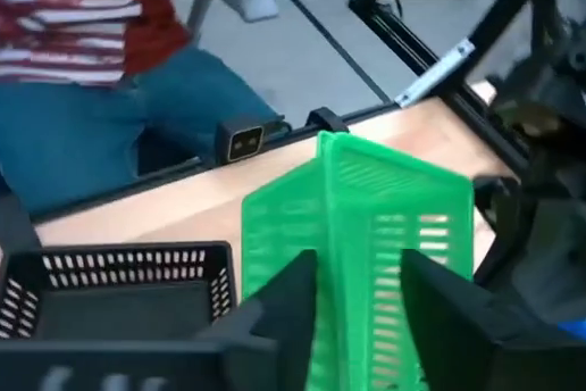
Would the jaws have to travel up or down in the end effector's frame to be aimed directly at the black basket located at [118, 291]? Move the gripper down.
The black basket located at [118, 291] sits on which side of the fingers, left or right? Going by the photo, left.
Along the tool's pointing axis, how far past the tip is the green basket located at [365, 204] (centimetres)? 7.8 cm or so.
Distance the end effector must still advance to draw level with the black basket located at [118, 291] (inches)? 6.5 in along the approach axis.
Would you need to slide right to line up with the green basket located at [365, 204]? yep
